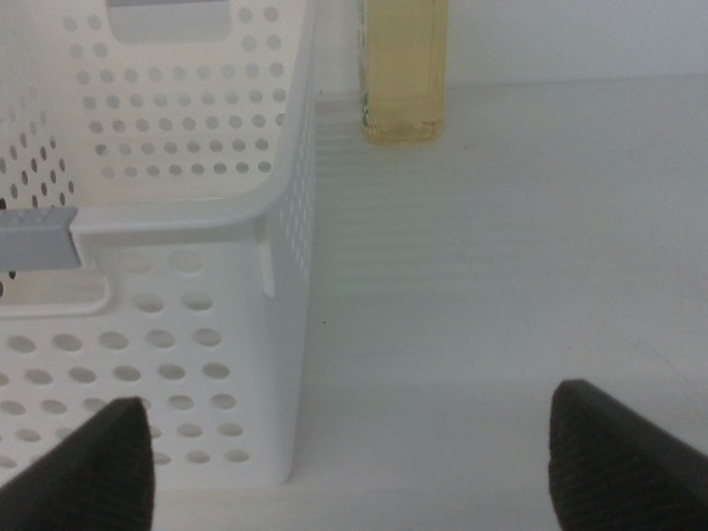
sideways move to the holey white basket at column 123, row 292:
7 cm left
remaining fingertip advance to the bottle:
41 cm
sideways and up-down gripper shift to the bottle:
5 cm right, 5 cm up
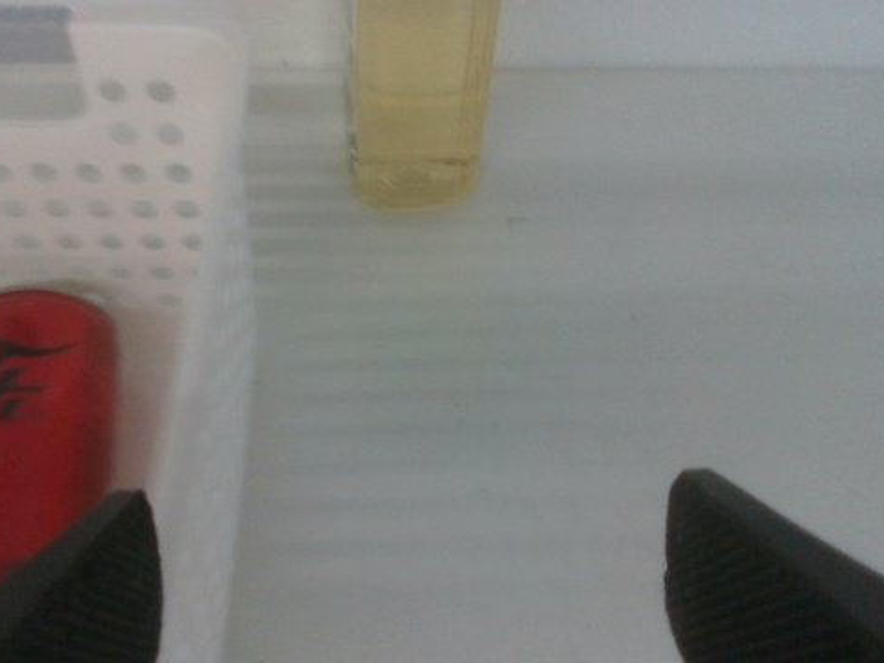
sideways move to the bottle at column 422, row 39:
1 cm right
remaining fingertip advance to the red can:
13 cm
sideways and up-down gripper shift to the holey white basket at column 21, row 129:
13 cm left, 4 cm up
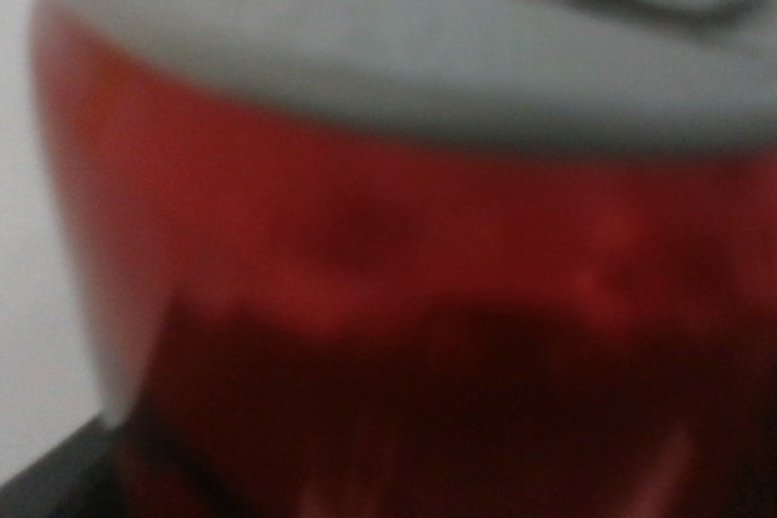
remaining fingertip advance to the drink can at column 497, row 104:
19 cm
